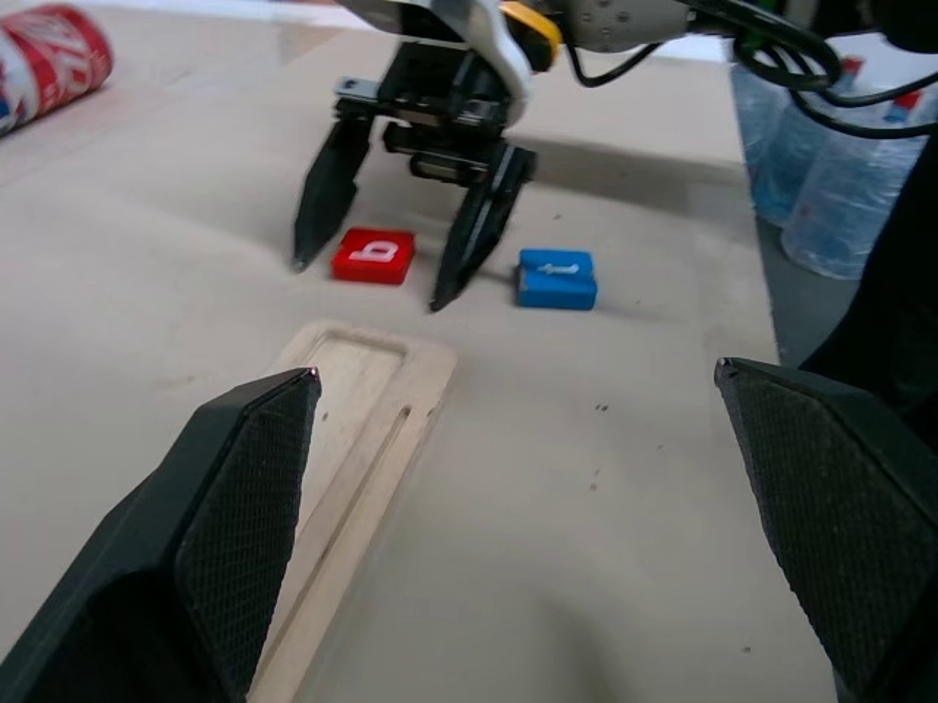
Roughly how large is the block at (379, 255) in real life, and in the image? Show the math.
True size ≈ 3.2 cm
Edge pixels: (337, 252), (413, 259)
Size in pixels = √((413 - 337)² + (259 - 252)²) = 76 px
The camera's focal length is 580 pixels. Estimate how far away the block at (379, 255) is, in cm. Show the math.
Distance = focal length × true size / size in pixels = 580 × 3.2 / 76 = 24.4 cm
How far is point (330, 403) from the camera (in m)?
0.191
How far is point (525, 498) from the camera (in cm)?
16.7
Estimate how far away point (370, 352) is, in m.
0.210
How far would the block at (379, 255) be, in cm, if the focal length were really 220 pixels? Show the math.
Distance = focal length × true size / size in pixels = 220 × 3.2 / 76 = 9.3 cm
